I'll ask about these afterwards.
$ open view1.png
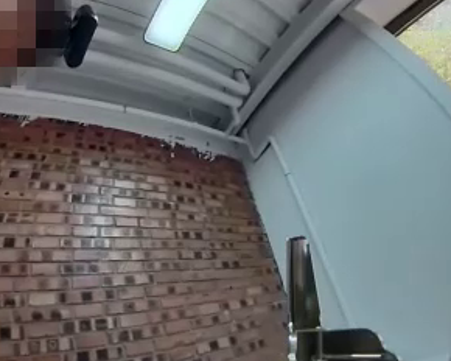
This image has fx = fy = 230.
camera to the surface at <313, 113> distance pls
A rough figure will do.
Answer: 1.5 m or so.
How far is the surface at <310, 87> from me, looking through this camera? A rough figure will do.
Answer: 1.6 m or so.
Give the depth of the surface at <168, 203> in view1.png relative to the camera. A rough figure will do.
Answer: Depth: 1.4 m.
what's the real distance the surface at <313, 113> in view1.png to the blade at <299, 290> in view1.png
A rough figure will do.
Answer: 1.5 m or so.
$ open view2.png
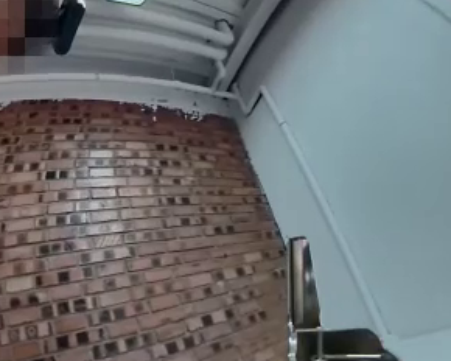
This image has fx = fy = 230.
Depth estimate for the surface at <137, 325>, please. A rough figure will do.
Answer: Looks like 0.8 m.
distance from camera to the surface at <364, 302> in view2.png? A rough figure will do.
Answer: Depth: 0.8 m.
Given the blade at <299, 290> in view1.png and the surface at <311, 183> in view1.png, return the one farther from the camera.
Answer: The surface at <311, 183> in view1.png lies farther out.
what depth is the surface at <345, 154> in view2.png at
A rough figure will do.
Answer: Maybe 1.0 m.
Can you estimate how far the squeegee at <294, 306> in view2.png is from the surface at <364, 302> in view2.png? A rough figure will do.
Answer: 0.9 m
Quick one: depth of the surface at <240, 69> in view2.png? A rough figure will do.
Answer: Approximately 1.9 m.
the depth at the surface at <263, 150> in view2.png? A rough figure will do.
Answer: The depth is 1.6 m.
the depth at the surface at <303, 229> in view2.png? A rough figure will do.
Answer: 1.2 m or so.
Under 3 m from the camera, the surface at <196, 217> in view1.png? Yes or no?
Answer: yes
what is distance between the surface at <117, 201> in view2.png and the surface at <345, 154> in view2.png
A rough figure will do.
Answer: 1.1 m or so.
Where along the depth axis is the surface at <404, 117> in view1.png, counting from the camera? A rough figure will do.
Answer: It's 0.9 m away.
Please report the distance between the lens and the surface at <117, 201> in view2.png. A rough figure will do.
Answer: I'd say 1.1 m.
